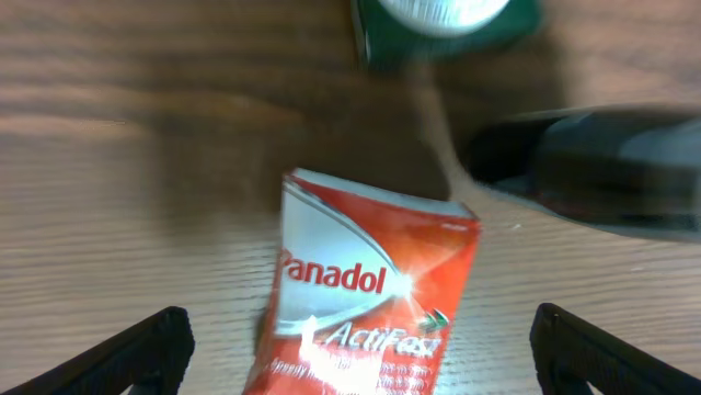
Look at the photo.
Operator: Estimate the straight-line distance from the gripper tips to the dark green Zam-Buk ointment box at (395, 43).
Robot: around 9.1 centimeters
